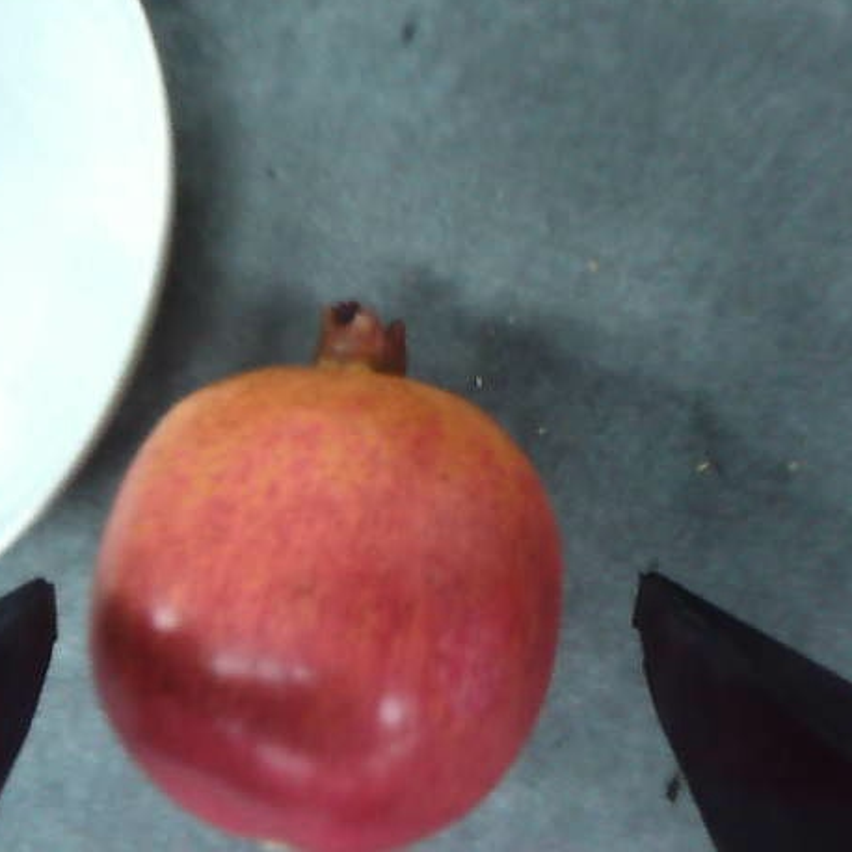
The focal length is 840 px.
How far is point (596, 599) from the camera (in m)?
0.167
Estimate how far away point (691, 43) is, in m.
0.172
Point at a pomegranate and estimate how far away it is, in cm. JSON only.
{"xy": [328, 568], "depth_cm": 10.8}
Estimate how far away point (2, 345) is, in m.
0.197
